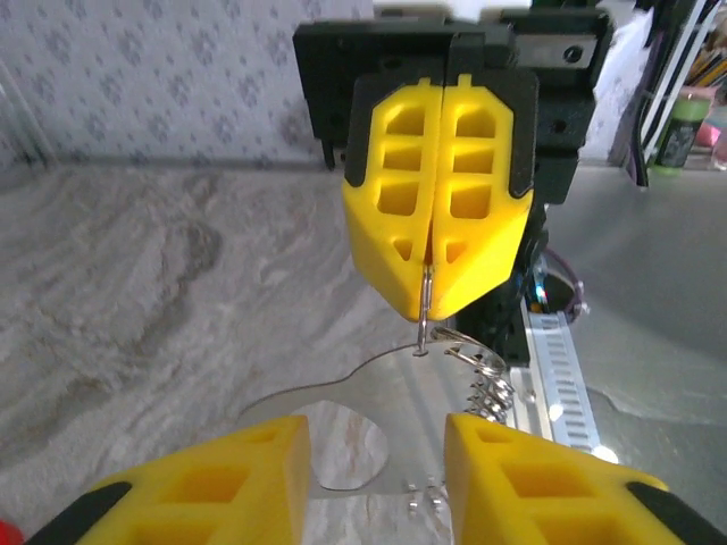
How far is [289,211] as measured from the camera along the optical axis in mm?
631

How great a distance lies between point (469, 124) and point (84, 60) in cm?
79.6

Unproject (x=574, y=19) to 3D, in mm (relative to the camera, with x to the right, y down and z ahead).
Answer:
(65, -80, 139)

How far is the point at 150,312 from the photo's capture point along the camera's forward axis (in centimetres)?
49.8

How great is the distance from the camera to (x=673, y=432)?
0.388m

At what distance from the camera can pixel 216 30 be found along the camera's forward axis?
2.114ft

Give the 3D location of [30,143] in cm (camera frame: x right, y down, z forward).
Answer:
(-60.6, -23.2, 78.7)

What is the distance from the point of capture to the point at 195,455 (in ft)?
0.237

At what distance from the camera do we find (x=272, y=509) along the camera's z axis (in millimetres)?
62

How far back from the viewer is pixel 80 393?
16.72 inches

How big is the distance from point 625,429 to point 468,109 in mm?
381

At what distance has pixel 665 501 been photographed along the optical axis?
2.31 inches

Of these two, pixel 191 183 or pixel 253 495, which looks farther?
pixel 191 183

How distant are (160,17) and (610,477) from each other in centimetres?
77.8

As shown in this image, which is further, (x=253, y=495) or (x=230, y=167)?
(x=230, y=167)

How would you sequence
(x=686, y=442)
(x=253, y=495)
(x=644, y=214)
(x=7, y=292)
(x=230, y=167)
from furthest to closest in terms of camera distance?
(x=230, y=167) → (x=644, y=214) → (x=7, y=292) → (x=686, y=442) → (x=253, y=495)

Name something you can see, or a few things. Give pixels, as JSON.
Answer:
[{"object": "ring", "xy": [423, 324]}]

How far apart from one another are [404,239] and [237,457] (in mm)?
65
